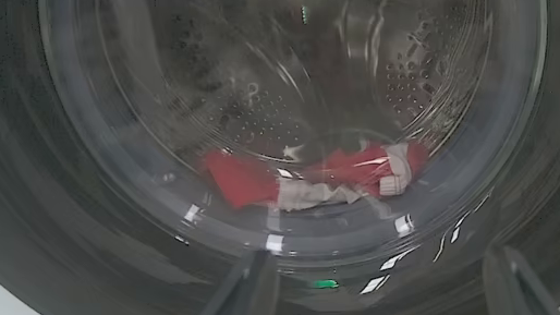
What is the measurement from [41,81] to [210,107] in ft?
0.380

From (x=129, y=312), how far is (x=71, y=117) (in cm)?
13.5

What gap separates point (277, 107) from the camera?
430 millimetres

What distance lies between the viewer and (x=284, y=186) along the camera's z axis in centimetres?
45.5

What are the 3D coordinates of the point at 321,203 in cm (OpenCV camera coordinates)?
(3.7, 4.1, 46.6)

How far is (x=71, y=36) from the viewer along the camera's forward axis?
35.9 cm

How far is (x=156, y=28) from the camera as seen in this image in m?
0.390

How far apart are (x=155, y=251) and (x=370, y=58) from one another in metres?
0.209

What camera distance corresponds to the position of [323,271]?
0.406m

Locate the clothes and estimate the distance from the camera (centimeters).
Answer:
(316, 174), 45.8 centimeters

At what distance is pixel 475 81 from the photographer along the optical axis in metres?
0.378

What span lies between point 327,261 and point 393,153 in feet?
0.343

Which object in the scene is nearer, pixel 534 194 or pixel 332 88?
pixel 534 194

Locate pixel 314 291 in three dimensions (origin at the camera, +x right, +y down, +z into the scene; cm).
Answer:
(2.6, 10.2, 39.5)

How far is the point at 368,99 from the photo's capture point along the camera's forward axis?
1.373ft

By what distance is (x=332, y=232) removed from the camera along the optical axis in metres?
0.422
